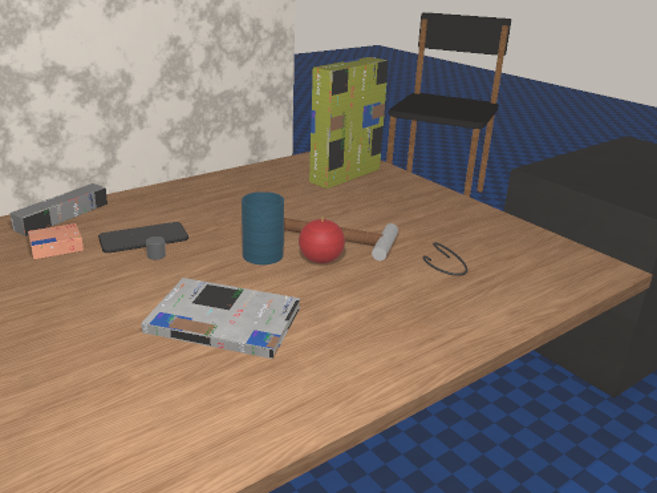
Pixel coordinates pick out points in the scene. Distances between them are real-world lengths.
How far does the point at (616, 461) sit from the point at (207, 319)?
125 centimetres

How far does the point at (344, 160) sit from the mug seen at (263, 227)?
44 centimetres

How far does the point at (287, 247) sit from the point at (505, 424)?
93 centimetres

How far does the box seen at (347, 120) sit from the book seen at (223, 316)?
65 centimetres

